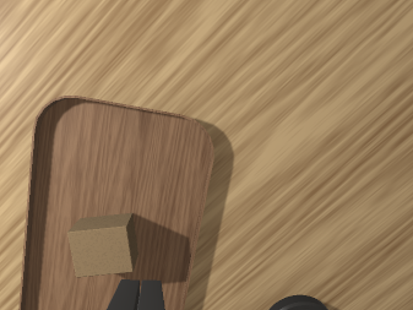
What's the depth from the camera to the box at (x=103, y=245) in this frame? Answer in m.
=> 0.360
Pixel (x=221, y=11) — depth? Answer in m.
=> 0.400
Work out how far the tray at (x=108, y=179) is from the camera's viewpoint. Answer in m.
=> 0.406
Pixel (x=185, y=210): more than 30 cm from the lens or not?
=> Yes
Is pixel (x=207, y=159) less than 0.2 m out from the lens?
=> No
